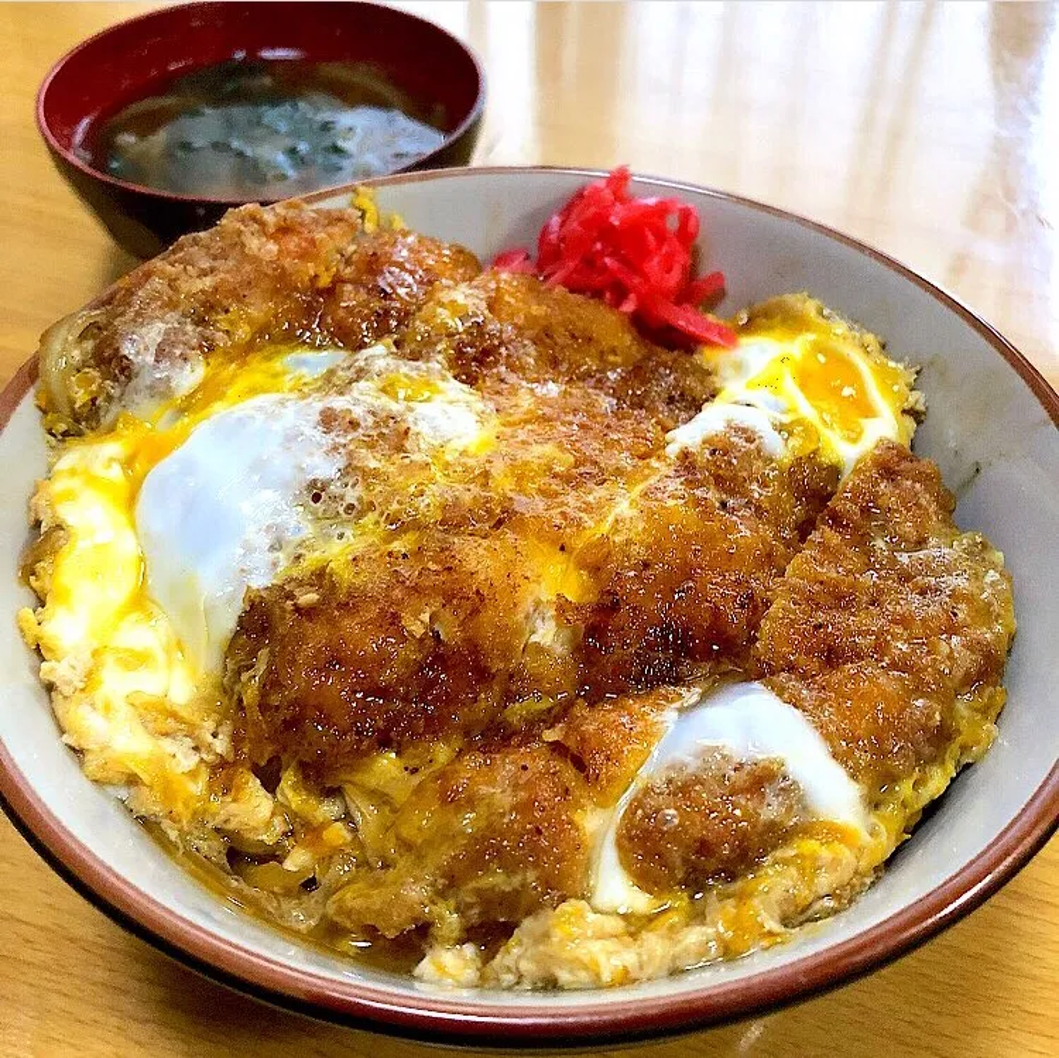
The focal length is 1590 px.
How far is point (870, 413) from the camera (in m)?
0.295
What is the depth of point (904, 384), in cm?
30.0
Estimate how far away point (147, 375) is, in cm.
28.7
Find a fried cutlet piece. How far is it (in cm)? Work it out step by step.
Pixel: (516, 609)
Opposite edges: (240, 694), (821, 503)
Apparent size = √((821 − 240)² + (694 − 503)²) = 612 px
Real size ≈ 9.8 cm
Distance from the camera = focal length × real size ÷ apparent size = 1590 × 9.8 ÷ 612 = 25.5 cm
